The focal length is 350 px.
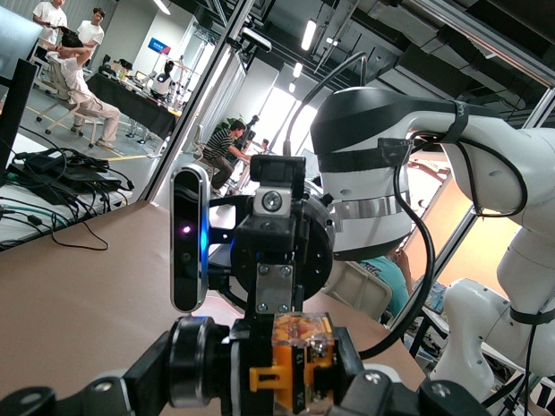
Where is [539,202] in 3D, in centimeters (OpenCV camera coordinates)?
(34.9, -0.7, 45.8)

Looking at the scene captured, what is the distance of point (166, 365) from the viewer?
13.3 cm

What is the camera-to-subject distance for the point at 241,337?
5.22 inches

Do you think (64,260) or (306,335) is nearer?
(306,335)

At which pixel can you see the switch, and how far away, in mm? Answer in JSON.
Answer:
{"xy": [297, 359], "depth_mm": 127}

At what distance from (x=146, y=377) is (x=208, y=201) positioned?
13.0cm

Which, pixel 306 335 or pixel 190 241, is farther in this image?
pixel 190 241

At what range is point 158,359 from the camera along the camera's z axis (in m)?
0.131

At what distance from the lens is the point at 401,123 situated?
394mm

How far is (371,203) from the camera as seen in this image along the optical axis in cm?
40.7

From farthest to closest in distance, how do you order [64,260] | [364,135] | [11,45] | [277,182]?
[11,45], [64,260], [364,135], [277,182]

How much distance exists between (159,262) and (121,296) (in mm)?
243

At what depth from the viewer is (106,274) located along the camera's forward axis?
2.641ft

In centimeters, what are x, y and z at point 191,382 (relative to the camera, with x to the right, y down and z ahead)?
(-3.2, 6.4, 12.6)

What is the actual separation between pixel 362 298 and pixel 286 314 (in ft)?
5.750

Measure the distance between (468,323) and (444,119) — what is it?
1.956 ft

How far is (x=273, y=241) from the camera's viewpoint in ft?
0.577

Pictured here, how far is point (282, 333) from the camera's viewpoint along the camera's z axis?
13.7 cm
